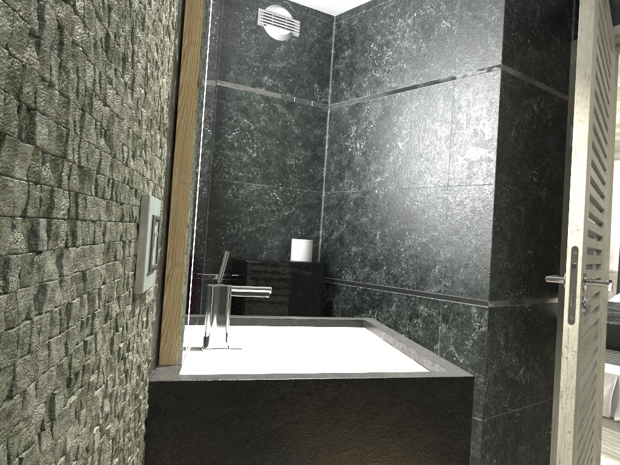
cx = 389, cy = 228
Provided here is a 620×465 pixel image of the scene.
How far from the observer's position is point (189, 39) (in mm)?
1043

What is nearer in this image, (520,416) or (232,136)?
(520,416)

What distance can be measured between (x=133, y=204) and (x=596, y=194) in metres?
1.94

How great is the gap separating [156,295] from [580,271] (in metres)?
1.37

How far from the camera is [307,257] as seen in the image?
3.20 metres

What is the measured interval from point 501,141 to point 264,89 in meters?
1.53

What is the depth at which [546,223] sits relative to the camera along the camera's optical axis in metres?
2.82

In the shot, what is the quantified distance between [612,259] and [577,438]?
600 cm

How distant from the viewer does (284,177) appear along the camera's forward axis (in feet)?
10.8

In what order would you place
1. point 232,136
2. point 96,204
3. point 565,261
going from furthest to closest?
point 232,136 → point 565,261 → point 96,204

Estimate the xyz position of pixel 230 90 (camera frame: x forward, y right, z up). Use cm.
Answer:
(310, -93, 81)

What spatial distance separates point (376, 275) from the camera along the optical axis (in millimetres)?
3042

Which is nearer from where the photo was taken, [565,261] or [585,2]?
[585,2]

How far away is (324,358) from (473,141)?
1360 mm

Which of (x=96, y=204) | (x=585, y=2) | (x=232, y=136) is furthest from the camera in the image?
(x=232, y=136)

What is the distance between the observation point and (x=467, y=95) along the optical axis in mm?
2646

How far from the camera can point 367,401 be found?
1.02 metres

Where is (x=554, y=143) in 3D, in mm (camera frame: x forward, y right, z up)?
(2864, 897, 462)

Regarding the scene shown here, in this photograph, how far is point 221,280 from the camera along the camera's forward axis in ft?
4.32

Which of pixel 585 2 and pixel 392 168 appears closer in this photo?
pixel 585 2

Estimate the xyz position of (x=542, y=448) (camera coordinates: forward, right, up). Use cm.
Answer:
(284, 82, -118)

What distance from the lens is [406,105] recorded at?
2.95m

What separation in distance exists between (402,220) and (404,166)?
300mm
